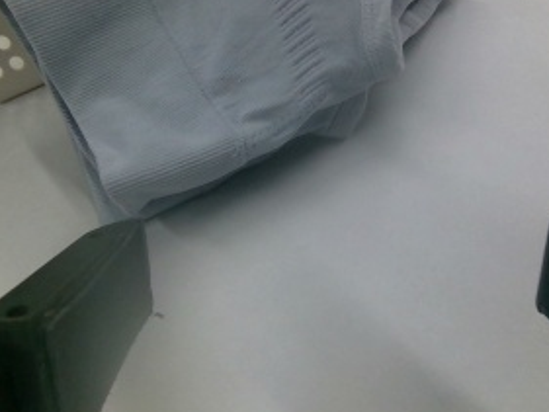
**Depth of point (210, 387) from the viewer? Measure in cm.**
15.0

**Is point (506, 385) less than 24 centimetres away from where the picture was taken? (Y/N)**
Y.

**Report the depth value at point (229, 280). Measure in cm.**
18.0

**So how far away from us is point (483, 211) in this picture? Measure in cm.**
17.7

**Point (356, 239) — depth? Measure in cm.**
18.1

